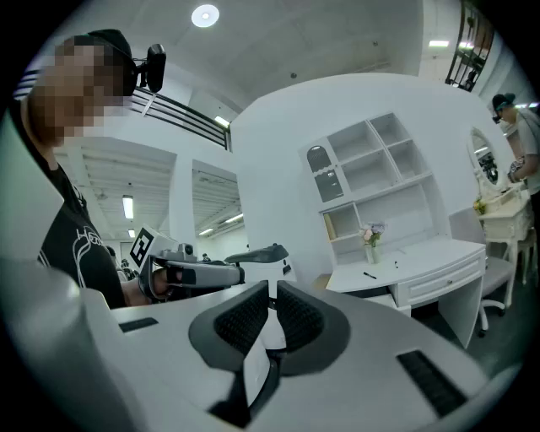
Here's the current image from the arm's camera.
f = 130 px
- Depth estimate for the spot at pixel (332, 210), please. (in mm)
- 1011 millimeters
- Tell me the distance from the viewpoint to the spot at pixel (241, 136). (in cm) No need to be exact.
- 216 centimeters
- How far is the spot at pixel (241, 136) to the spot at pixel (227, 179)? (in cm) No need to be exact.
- 89 centimeters
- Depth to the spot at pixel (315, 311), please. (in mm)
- 62 millimeters
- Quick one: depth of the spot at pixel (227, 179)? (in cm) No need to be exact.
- 223 centimeters
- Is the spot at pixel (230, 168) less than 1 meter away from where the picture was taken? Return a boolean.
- False
